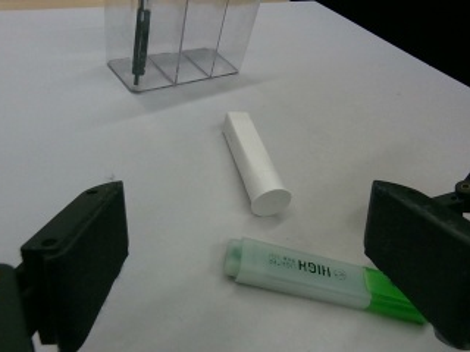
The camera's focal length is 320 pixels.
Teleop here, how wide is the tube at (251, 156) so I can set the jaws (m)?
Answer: 0.024 metres
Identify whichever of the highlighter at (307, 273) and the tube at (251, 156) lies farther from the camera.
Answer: the tube
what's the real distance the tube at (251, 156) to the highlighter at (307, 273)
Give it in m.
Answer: 0.086 metres
